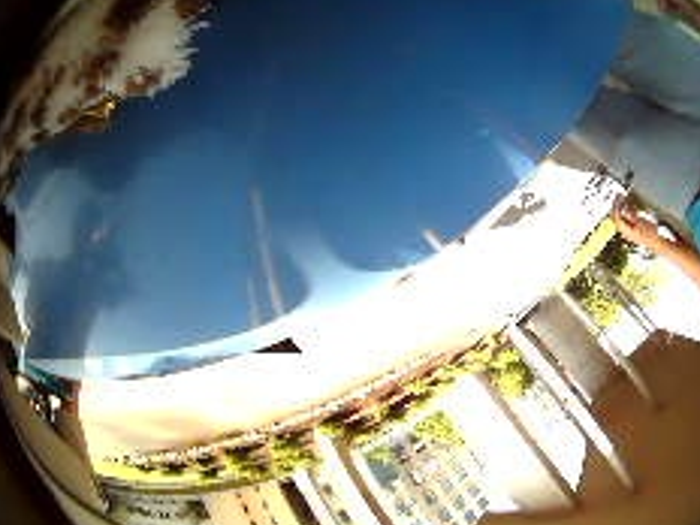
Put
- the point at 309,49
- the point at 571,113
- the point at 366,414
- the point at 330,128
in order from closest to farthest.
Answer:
the point at 309,49, the point at 330,128, the point at 571,113, the point at 366,414

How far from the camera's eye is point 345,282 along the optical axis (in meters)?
0.197

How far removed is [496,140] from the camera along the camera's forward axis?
0.144 metres

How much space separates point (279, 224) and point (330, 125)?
0.062 metres

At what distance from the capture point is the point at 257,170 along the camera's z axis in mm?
103

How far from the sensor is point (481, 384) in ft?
19.198

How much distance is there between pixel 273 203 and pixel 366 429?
21.036ft

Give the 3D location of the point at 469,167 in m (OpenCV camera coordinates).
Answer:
(0.094, -0.076, 0.156)

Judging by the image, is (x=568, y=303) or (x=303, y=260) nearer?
(x=303, y=260)

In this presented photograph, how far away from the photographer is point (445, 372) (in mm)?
5338

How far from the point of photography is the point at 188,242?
0.367 ft

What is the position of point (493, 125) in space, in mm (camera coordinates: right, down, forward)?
(105, -105, 132)

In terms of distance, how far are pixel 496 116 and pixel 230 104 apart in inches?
6.74

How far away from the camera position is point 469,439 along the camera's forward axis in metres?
4.980

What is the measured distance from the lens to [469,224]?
21.9 cm

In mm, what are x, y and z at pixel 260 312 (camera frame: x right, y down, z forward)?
(-71, 40, 178)

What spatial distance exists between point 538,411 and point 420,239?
8526 millimetres

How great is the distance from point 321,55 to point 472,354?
23.396ft

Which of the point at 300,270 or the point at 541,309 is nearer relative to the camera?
the point at 300,270

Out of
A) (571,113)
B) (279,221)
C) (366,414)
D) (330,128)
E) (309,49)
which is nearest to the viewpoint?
(309,49)

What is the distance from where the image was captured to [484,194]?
7.52 inches

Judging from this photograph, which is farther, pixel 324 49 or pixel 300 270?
pixel 300 270

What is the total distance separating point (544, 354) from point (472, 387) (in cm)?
247.8
